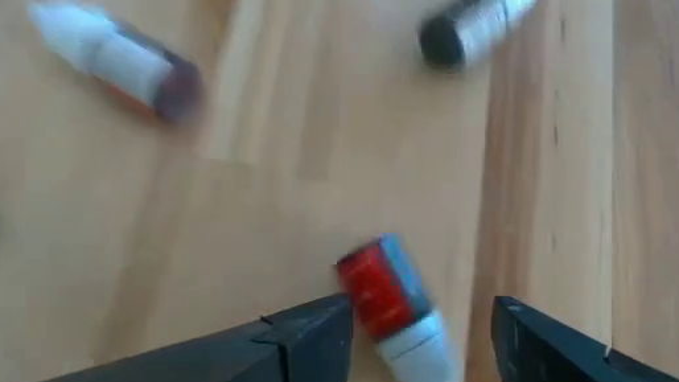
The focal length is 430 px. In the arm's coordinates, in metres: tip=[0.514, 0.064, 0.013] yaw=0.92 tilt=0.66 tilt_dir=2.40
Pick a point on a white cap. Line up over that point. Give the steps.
White cap: at (75, 27)
Going straight down, the gripper lands at: (429, 311)
Error right in the picture ≈ -0.097 m
Error up in the picture ≈ 0.074 m
Picture right, in the arm's axes = (cos(yaw), sin(yaw)) = (cos(0.92), sin(0.92)) = (0.606, 0.796)
Picture up, in the arm's axes = (-sin(yaw), cos(yaw)) = (-0.796, 0.606)
Move = error right · picture right + error up · picture up = -0.097 · (0.606, 0.796) + 0.074 · (-0.796, 0.606) = (-0.118, -0.032) m
New position = tip + move = (0.514, 0.064) + (-0.118, -0.032) = (0.396, 0.032) m
Length of the move = √((-0.118)² + (-0.032)²) = 0.122 m
Lined up to begin with (within 0.02 m)? 0.122 ≥ 0.02, so no
